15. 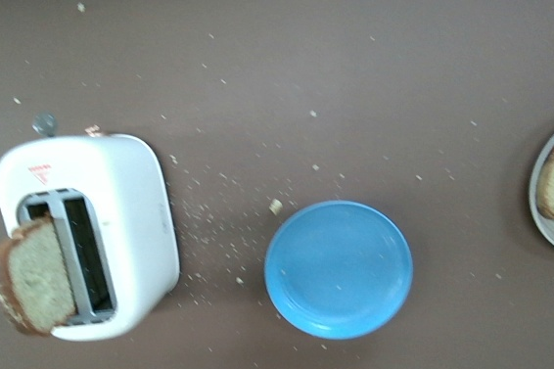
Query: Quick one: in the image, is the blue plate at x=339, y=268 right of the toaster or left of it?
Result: right
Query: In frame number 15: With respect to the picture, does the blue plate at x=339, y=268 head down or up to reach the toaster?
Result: up
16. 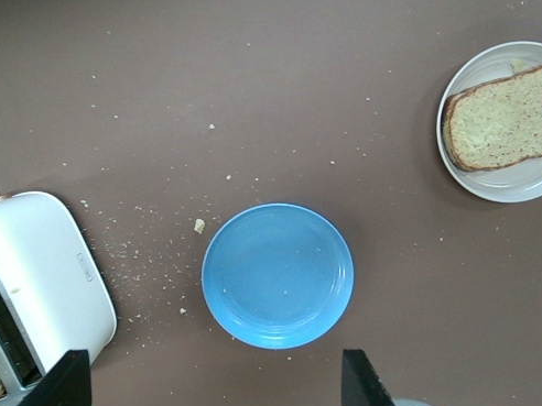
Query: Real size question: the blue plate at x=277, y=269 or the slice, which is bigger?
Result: the blue plate
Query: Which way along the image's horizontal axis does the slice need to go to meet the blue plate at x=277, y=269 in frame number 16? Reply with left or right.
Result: left
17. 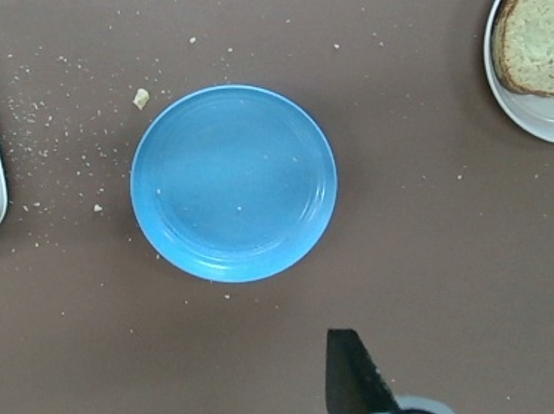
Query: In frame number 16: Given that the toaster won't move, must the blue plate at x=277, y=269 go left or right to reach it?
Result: left
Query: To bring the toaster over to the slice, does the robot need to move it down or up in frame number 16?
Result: up
